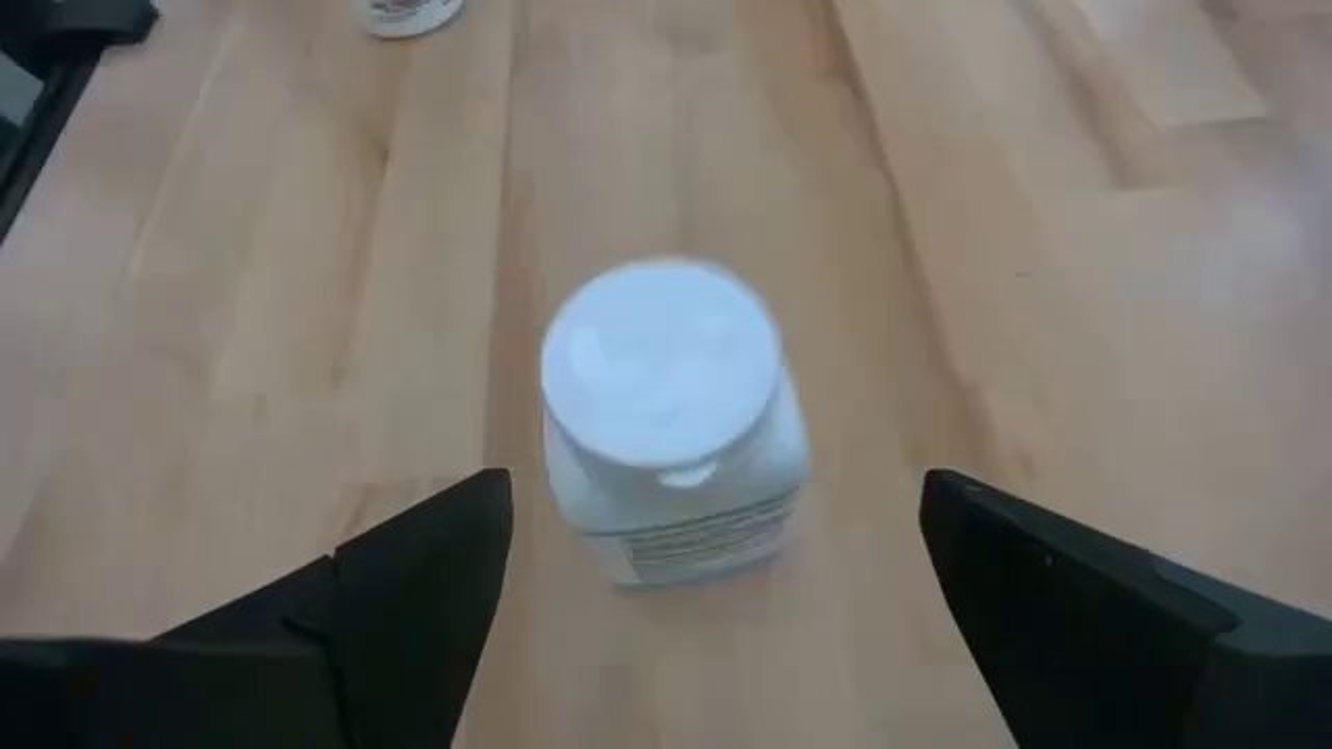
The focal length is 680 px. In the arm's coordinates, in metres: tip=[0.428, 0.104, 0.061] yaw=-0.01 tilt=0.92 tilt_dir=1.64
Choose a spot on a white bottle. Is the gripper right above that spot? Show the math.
White bottle: at (677, 454)
Where the gripper would land: (727, 493)
Error right in the picture ≈ -0.007 m
Error up in the picture ≈ 0.002 m
Picture right, in the arm's axes = (cos(yaw), sin(yaw)) = (cos(-0.01), sin(-0.01)) = (1.000, -0.010)
Picture up, in the arm's axes = (-sin(yaw), cos(yaw)) = (0.010, 1.000)
Move = error right * picture right + error up * picture up = -0.007 * (1.000, -0.010) + 0.002 * (0.010, 1.000) = (-0.007, 0.002) m
New position = tip + move = (0.428, 0.104) + (-0.007, 0.002) = (0.421, 0.106) m
Length of the move = sqrt((-0.007)^2 + 0.002^2) = 0.007 m
Lined up (within 0.02 m)? 0.007 < 0.02, so yes
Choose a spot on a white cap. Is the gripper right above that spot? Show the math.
White cap: at (662, 344)
Where the gripper would land: (727, 493)
Error right in the picture ≈ -0.008 m
Error up in the picture ≈ 0.020 m
Picture right, in the arm's axes = (cos(yaw), sin(yaw)) = (cos(-0.01), sin(-0.01)) = (1.000, -0.010)
Picture up, in the arm's axes = (-sin(yaw), cos(yaw)) = (0.010, 1.000)
Move = error right * picture right + error up * picture up = -0.008 * (1.000, -0.010) + 0.020 * (0.010, 1.000) = (-0.008, 0.020) m
New position = tip + move = (0.428, 0.104) + (-0.008, 0.020) = (0.420, 0.124) m
Length of the move = sqrt((-0.008)^2 + 0.020^2) = 0.022 m
Lined up (within 0.02 m)? 0.022 >= 0.02, so no
